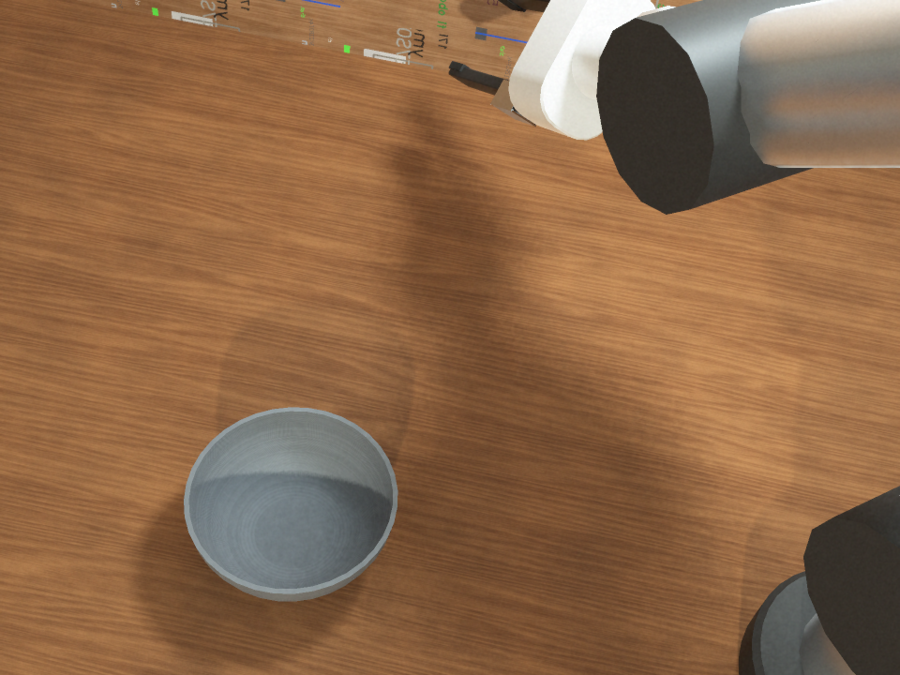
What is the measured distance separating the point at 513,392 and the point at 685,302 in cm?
16.5

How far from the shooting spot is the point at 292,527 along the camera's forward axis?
0.706 metres

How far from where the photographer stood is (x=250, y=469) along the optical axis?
713 millimetres

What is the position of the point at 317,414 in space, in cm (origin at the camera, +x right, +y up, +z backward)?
(-8.4, -4.9, -70.5)

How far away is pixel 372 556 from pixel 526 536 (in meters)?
0.120

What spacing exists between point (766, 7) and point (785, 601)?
34.8 cm

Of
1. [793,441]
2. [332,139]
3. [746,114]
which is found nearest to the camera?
[746,114]

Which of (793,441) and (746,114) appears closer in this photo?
(746,114)

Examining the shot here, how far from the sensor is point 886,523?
0.517 meters

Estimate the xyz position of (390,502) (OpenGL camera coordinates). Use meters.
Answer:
(-0.036, -0.101, -0.678)

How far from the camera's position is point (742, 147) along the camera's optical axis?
0.523 meters

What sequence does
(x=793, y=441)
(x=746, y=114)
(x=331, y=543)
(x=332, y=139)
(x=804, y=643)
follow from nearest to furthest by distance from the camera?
(x=746, y=114) < (x=804, y=643) < (x=331, y=543) < (x=793, y=441) < (x=332, y=139)

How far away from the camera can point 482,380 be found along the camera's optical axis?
0.794 m

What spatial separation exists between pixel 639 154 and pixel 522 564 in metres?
0.280

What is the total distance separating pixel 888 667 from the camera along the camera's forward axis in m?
0.537

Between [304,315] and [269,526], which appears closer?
[269,526]

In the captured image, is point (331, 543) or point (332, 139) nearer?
point (331, 543)

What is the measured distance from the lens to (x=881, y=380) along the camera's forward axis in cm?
82.4

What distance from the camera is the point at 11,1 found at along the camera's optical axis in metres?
1.009

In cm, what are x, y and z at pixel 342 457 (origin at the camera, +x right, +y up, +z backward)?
(-6.9, -7.7, -71.6)

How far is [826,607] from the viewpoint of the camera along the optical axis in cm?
56.9

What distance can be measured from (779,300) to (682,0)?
255 mm

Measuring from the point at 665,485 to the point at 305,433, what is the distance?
245 millimetres
